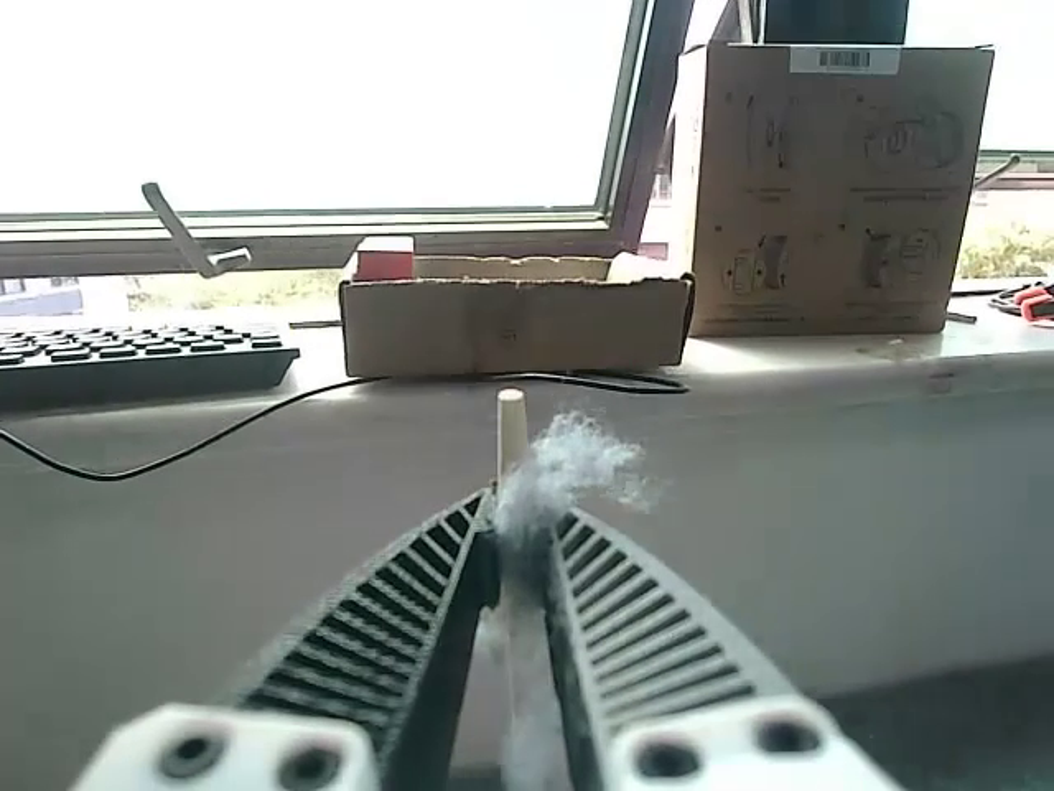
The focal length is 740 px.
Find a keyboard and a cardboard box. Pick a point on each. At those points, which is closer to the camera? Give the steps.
Keyboard: at (78, 366), depth ~ 33.9 cm
Cardboard box: at (820, 198), depth ~ 45.9 cm
Depths: 33.9 < 45.9
Answer: keyboard
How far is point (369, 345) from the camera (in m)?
0.37
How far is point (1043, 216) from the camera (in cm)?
101.0
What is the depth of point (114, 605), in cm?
39.1
